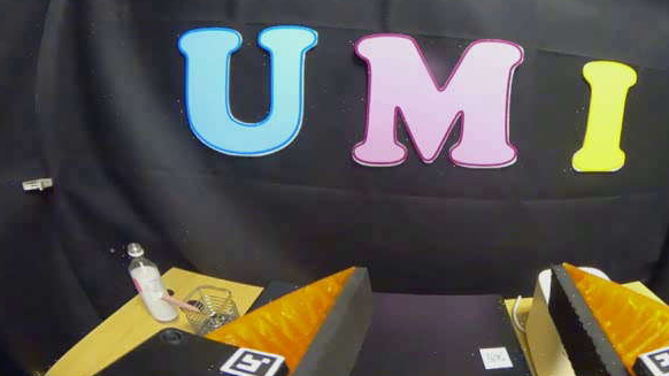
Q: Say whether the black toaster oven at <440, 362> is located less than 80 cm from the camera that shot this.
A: yes
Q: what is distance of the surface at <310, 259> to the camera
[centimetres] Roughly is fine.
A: The depth is 90 cm.
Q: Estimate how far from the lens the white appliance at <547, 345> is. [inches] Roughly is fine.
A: It's 18 in away.
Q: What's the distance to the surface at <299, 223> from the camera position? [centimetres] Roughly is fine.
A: About 87 cm from the camera.
